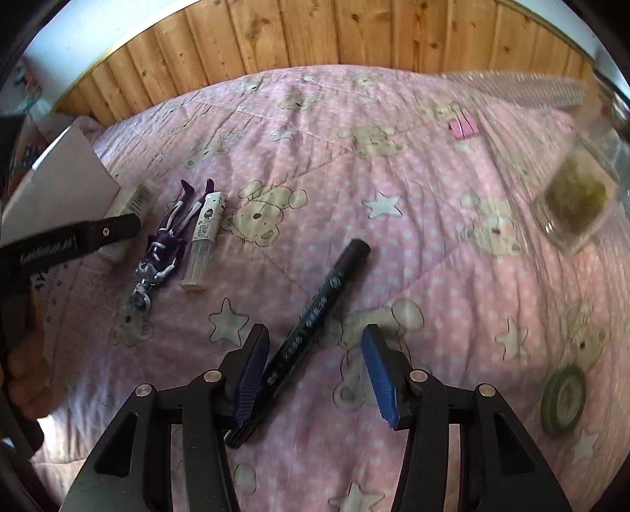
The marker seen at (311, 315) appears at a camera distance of 12 cm.
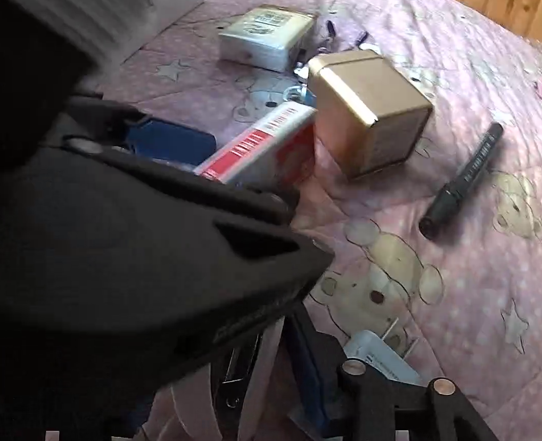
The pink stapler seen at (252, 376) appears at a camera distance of 10 cm.
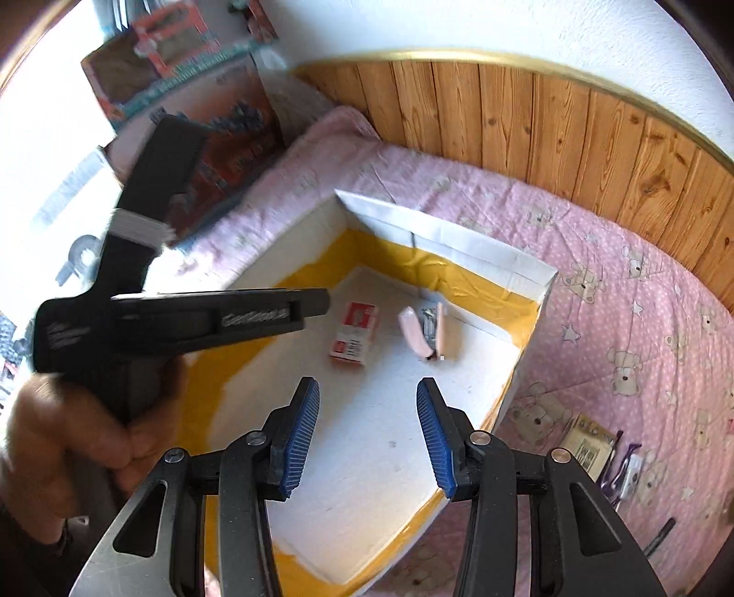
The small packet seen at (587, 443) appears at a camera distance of 17 cm.
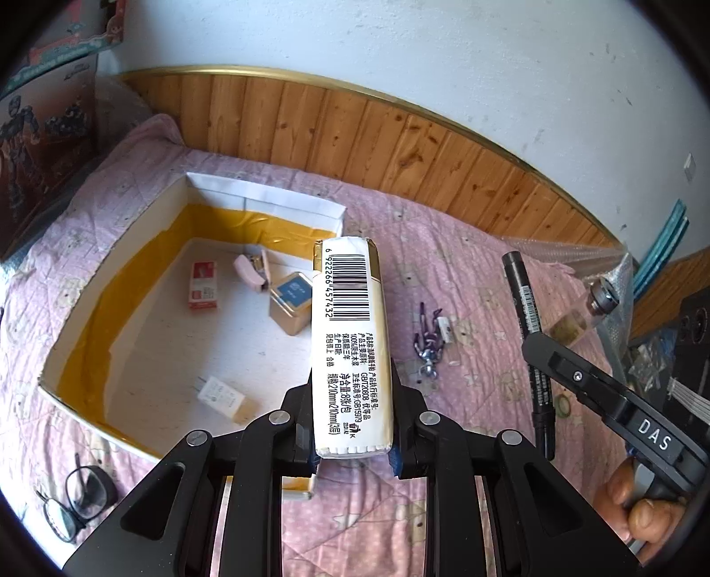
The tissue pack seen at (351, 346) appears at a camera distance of 8 cm.
